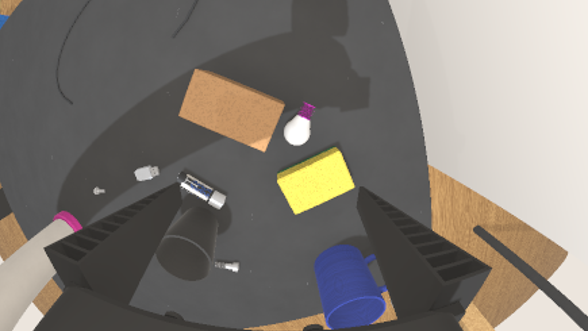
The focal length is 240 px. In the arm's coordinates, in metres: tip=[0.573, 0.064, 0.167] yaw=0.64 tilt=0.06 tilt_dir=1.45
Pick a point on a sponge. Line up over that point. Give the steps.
Sponge: pixel (315, 180)
Spot straight below the gripper: (271, 136)
Offset right in the image ≈ 0.054 m
Offset up in the image ≈ -0.048 m
Image right, in the arm's axes = (cos(yaw), sin(yaw)) = (cos(0.64), sin(0.64)) = (0.802, 0.597)
Image up, in the arm's axes = (-sin(yaw), cos(yaw)) = (-0.597, 0.802)
Move = offset right × image right + offset up × image up = 0.054 × (0.802, 0.597) + (-0.048) × (-0.597, 0.802) = (0.072, -0.006) m
New position = tip + move = (0.573, 0.064) + (0.072, -0.006) = (0.645, 0.058) m
Length of the move = √(0.072² + (-0.006)²) = 0.072 m
Lined up before moving (within 0.02 m)? 0.072 ≥ 0.02, so no
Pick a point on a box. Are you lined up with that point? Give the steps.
Box: pixel (231, 108)
Spot straight below the gripper: (271, 136)
Offset right in the image ≈ -0.039 m
Offset up in the image ≈ 0.041 m
Image right, in the arm's axes = (cos(yaw), sin(yaw)) = (cos(0.64), sin(0.64)) = (0.802, 0.597)
Image up, in the arm's axes = (-sin(yaw), cos(yaw)) = (-0.597, 0.802)
Move = offset right × image right + offset up × image up = -0.039 × (0.802, 0.597) + 0.041 × (-0.597, 0.802) = (-0.056, 0.010) m
New position = tip + move = (0.573, 0.064) + (-0.056, 0.010) = (0.517, 0.074) m
Length of the move = √((-0.056)² + 0.010²) = 0.057 m
Lined up (within 0.02 m)? 0.057 ≥ 0.02, so no
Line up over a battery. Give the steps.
Battery: pixel (200, 189)
Spot straight below the gripper: (271, 136)
Offset right in the image ≈ -0.093 m
Offset up in the image ≈ -0.068 m
Image right, in the arm's axes = (cos(yaw), sin(yaw)) = (cos(0.64), sin(0.64)) = (0.802, 0.597)
Image up, in the arm's axes = (-sin(yaw), cos(yaw)) = (-0.597, 0.802)
Move = offset right × image right + offset up × image up = -0.093 × (0.802, 0.597) + (-0.068) × (-0.597, 0.802) = (-0.034, -0.110) m
New position = tip + move = (0.573, 0.064) + (-0.034, -0.110) = (0.539, -0.046) m
Length of the move = √((-0.034)² + (-0.110)²) = 0.115 m
Lined up before moving (within 0.02 m)? 0.115 ≥ 0.02, so no
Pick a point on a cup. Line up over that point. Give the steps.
Cup: pixel (187, 254)
Spot straight below the gripper: (271, 136)
Offset right in the image ≈ -0.118 m
Offset up in the image ≈ -0.158 m
Image right, in the arm's axes = (cos(yaw), sin(yaw)) = (cos(0.64), sin(0.64)) = (0.802, 0.597)
Image up, in the arm's axes = (-sin(yaw), cos(yaw)) = (-0.597, 0.802)
Move = offset right × image right + offset up × image up = -0.118 × (0.802, 0.597) + (-0.158) × (-0.597, 0.802) = (0.000, -0.197) m
New position = tip + move = (0.573, 0.064) + (0.000, -0.197) = (0.573, -0.133) m
Length of the move = √(0.000² + (-0.197)²) = 0.197 m
Lined up before moving (within 0.02 m)? 0.197 ≥ 0.02, so no
